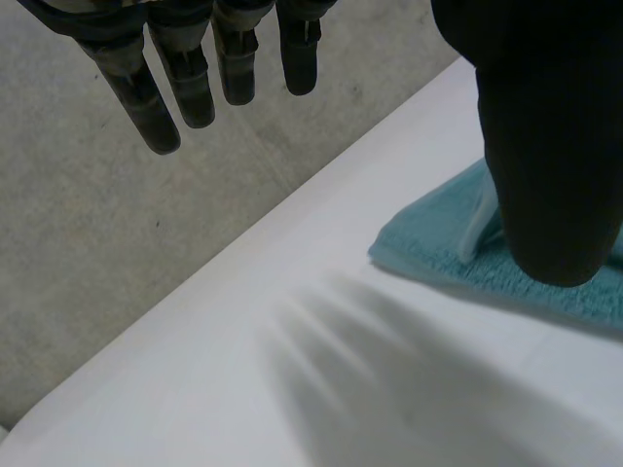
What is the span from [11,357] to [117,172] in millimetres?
312

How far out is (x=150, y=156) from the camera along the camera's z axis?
1.934 ft

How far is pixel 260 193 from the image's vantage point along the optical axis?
0.662m

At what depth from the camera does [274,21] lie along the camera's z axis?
0.631 metres

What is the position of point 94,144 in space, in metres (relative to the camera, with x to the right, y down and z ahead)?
(-0.321, -0.136, 0.559)

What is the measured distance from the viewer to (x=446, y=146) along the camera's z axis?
45.3cm

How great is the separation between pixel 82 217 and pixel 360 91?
1.686 feet

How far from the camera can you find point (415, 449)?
0.178 metres

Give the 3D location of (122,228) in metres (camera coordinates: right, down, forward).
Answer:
(-0.295, -0.013, 0.589)

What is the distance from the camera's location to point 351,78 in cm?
69.6

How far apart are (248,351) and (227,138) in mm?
403

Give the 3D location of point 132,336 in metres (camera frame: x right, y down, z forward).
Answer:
(-0.266, 0.147, 0.563)

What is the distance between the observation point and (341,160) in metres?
0.671

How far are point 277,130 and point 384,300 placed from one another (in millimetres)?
453

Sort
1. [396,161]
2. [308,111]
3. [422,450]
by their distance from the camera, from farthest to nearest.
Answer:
[308,111], [396,161], [422,450]

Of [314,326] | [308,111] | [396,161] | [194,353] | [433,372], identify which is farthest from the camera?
[308,111]

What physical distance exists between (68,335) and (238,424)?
1.478ft

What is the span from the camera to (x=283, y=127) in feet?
2.172

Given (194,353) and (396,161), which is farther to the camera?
(396,161)

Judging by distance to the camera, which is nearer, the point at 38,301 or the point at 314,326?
the point at 314,326

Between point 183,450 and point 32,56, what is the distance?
550mm

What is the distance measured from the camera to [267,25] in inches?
24.67

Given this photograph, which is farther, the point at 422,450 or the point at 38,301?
the point at 38,301
